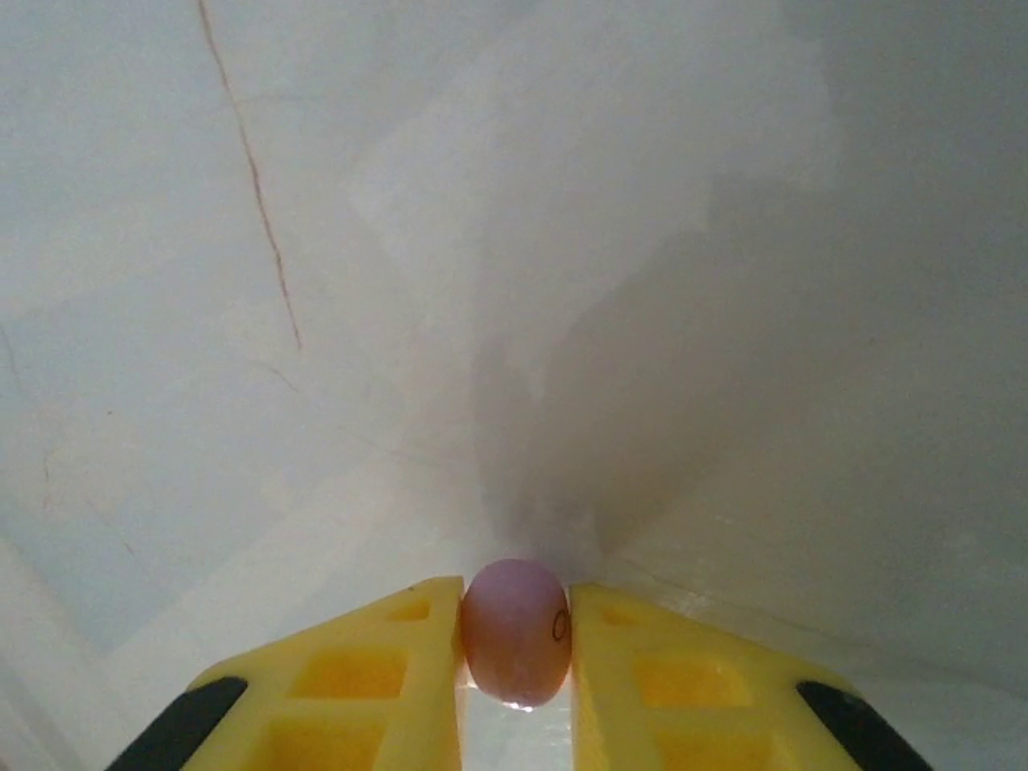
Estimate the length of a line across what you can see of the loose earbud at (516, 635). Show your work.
Actual span ≈ 1.8 cm
Opposite edges: (516, 559), (516, 704)
Apparent span = 704 - 559 = 145 px
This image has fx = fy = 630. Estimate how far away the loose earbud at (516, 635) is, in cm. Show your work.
Depth = focal length · actual span / apparent span = 630 · 1.8 / 145 = 7.8 cm
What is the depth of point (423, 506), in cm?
10.3
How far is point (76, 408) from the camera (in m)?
0.152
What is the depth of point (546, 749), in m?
0.119
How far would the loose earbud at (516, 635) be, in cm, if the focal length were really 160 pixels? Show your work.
Depth = focal length · actual span / apparent span = 160 · 1.8 / 145 = 2.0 cm
